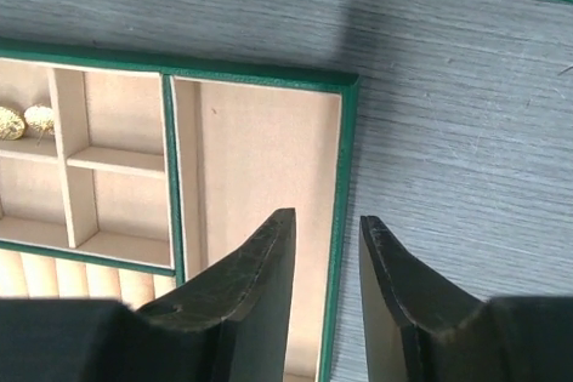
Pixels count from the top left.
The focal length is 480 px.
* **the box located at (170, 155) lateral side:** left
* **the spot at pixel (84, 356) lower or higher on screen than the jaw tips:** lower
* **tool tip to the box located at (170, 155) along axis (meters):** 0.039
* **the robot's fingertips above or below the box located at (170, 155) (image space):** below
